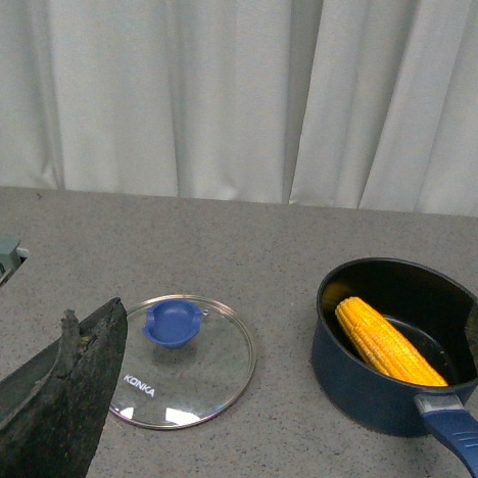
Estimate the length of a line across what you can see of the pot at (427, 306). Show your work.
True span ≈ 16.4 cm
Opposite edges: (391, 434), (460, 285)
Apparent span = sqrt((460 - 391)^2 + (434 - 285)^2) = 164 px
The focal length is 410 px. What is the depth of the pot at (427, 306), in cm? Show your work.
Depth = focal length * true span / apparent span = 410 * 16.4 / 164 = 41.0 cm
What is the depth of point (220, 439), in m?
0.360
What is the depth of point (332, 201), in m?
0.723
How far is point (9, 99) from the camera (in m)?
0.640
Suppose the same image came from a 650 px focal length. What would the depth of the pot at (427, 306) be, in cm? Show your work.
Depth = focal length * true span / apparent span = 650 * 16.4 / 164 = 65.0 cm
